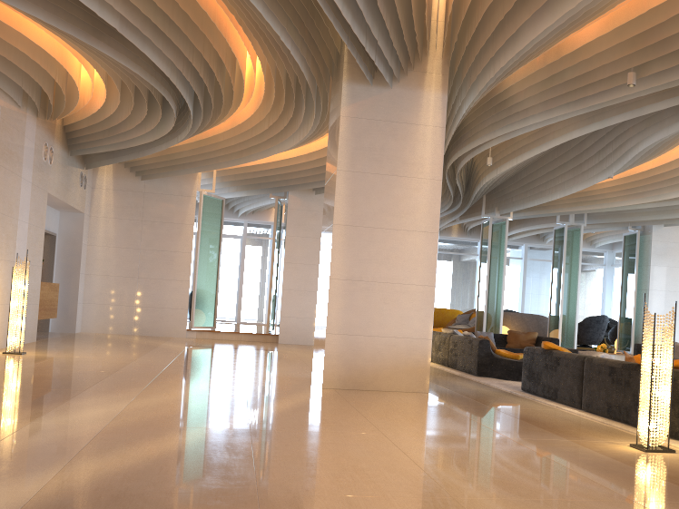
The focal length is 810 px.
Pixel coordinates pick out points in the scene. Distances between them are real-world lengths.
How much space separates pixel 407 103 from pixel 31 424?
5.59 metres

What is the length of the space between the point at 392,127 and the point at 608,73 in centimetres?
248

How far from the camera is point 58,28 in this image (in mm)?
8538

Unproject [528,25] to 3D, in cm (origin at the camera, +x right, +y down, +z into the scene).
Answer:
(177, -213, 748)

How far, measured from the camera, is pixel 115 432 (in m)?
5.50

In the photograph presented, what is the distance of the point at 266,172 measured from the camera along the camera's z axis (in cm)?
1826

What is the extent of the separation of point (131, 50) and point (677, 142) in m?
8.60

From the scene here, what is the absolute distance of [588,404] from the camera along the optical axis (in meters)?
8.04

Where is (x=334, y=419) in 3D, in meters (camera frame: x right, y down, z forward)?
(-0.04, 1.37, 6.66)

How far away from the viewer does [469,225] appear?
23.9 metres

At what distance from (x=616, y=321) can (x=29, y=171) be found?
65.4 ft

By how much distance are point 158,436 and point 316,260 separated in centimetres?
1349

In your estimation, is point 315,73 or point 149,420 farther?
point 315,73

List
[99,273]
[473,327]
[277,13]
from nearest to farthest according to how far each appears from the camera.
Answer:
1. [277,13]
2. [99,273]
3. [473,327]

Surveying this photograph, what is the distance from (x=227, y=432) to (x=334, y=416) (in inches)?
52.5

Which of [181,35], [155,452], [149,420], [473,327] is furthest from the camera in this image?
[473,327]

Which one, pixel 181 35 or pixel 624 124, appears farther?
pixel 624 124

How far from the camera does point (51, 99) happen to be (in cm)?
1272

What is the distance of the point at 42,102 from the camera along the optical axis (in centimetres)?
1373

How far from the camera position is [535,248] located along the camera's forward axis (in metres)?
27.6

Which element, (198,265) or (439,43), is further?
(198,265)

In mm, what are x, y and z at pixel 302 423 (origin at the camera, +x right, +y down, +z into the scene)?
(-289, 1338, 6367)

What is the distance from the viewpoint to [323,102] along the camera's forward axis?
488 inches
